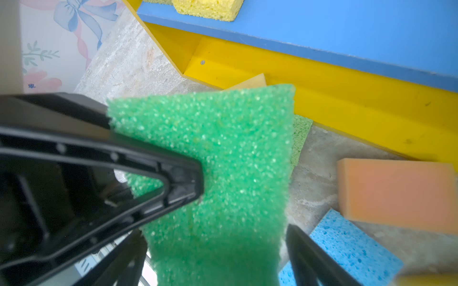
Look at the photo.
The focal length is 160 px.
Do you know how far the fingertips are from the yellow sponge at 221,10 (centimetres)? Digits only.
18.3
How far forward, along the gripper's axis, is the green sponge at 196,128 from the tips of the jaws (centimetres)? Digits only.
0.6
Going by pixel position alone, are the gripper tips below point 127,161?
yes
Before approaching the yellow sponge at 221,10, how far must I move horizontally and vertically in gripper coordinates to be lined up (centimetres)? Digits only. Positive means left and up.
[-0.8, 12.6]
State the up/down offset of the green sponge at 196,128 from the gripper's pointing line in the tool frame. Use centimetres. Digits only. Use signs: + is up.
6.0
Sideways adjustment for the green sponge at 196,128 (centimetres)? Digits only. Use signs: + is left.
0.8
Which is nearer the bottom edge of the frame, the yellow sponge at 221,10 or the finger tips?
the finger tips
